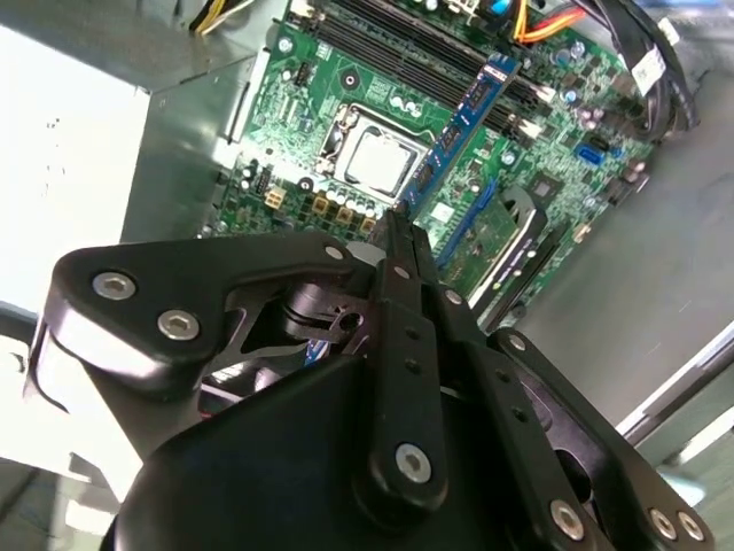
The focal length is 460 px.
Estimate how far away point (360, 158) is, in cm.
29.8
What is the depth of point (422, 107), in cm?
28.6
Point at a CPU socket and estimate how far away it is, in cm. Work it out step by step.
Pixel: (371, 154)
Opposite edges: (355, 189), (387, 120)
Apparent size = √((387 - 355)² + (189 - 120)²) = 76 px
Real size ≈ 4.9 cm
Depth = focal length · real size / apparent size = 460 · 4.9 / 76 = 29.7 cm
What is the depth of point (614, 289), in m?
0.28
